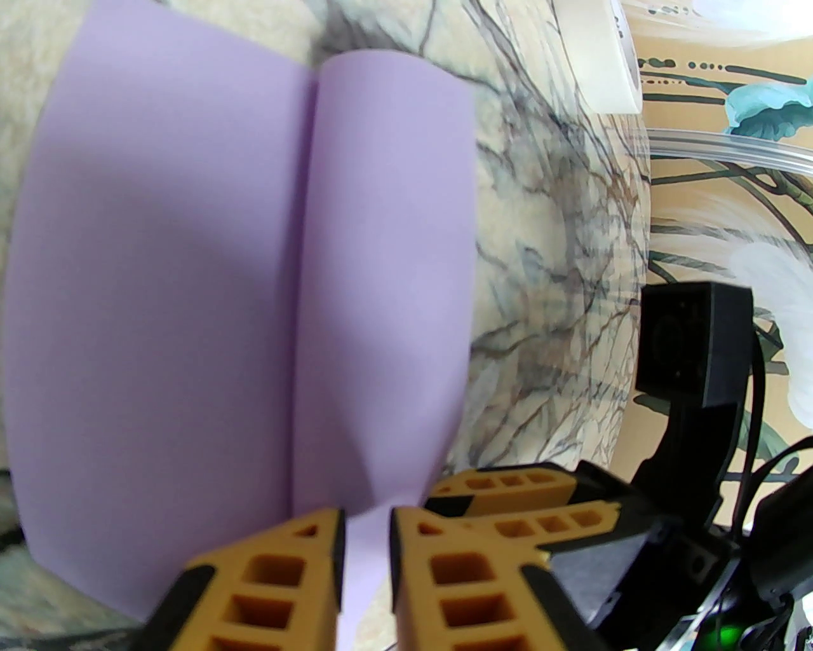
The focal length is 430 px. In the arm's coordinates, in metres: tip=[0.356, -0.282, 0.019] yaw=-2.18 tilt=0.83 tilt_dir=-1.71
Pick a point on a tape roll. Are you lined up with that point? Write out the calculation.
Tape roll: at (594, 28)
Going straight down, the gripper lands at: (346, 508)
Offset right in the image ~ 0.175 m
Offset up in the image ~ 0.202 m
Image right, in the arm's axes = (cos(yaw), sin(yaw)) = (cos(-2.18), sin(-2.18)) = (-0.572, -0.820)
Image up, in the arm's axes = (-sin(yaw), cos(yaw)) = (0.820, -0.572)
Move = offset right * image right + offset up * image up = 0.175 * (-0.572, -0.820) + 0.202 * (0.820, -0.572) = (0.066, -0.259) m
Goal = tip + move = (0.356, -0.282) + (0.066, -0.259) = (0.422, -0.541) m
Length of the move = sqrt(0.066**2 + (-0.259)**2) = 0.267 m
Lined up (within 0.02 m)? 0.267 >= 0.02, so no
